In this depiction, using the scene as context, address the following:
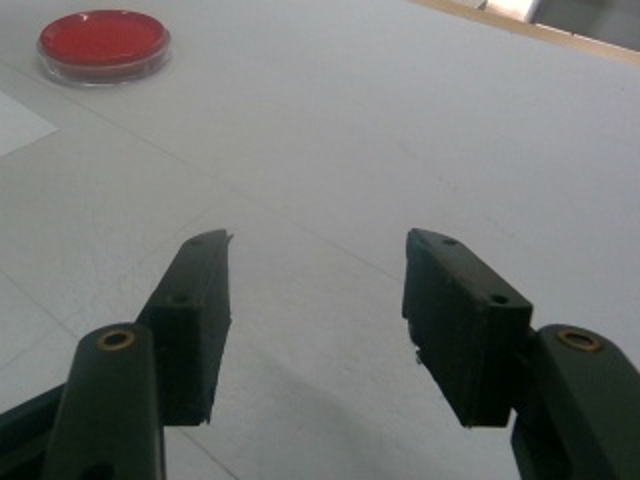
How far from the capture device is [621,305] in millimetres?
183

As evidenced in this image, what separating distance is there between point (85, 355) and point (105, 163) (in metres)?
0.165

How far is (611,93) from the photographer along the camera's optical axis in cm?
31.4

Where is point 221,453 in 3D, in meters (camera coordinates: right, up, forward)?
(-0.028, -0.061, 0.122)

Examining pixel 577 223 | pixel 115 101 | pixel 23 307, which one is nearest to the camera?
pixel 23 307

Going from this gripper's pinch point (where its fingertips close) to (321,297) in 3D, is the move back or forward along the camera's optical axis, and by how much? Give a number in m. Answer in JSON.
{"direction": "forward", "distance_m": 0.052}

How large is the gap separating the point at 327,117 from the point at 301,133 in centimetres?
2.4

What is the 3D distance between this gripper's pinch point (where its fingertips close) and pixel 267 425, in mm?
54

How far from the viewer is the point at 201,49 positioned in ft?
0.950

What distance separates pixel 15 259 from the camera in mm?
156

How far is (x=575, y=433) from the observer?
5.7cm

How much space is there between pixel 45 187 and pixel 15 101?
81mm

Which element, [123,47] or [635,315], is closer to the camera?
[635,315]

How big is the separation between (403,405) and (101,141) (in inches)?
7.26

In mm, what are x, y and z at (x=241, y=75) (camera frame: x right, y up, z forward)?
(-50, 105, 272)

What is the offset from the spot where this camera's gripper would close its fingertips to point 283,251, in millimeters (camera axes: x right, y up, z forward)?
(-14, 2, 65)

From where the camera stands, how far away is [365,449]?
0.129 metres

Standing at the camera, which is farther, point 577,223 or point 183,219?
point 577,223

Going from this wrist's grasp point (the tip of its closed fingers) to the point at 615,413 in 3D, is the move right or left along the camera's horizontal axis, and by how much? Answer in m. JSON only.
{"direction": "right", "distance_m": 0.038}

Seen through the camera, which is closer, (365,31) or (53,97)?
(53,97)

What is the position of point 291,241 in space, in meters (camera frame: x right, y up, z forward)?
(-0.013, 0.000, 0.181)

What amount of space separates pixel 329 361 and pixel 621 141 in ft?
0.770

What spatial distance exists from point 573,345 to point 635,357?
0.125m

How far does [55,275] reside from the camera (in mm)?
154

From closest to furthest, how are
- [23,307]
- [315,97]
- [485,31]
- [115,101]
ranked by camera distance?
[23,307], [115,101], [315,97], [485,31]

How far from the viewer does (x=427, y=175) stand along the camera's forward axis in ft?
0.737

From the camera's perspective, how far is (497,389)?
0.076 metres
